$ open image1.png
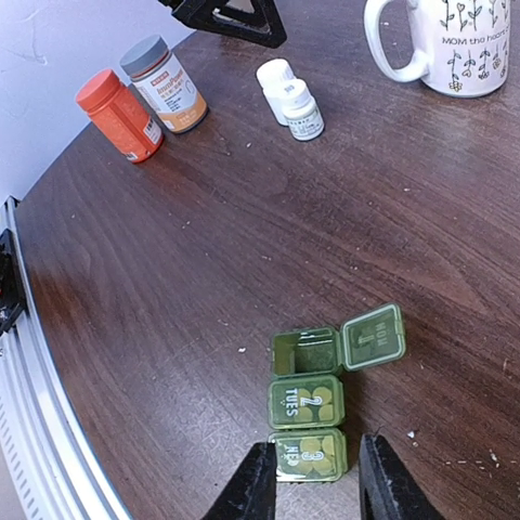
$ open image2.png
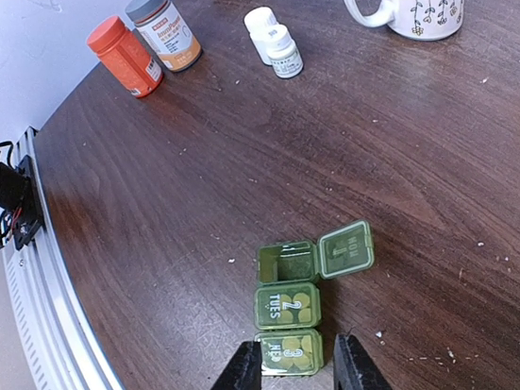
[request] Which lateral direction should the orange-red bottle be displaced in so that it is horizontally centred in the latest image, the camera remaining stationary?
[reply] right
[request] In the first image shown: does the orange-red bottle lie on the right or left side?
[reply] left
